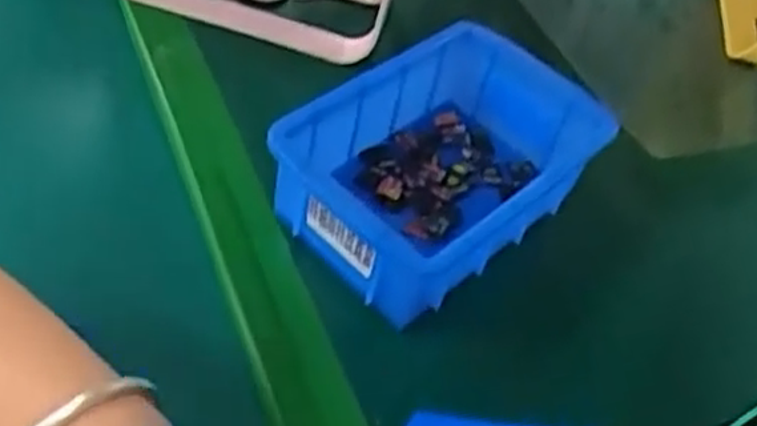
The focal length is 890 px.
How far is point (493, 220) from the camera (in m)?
0.390
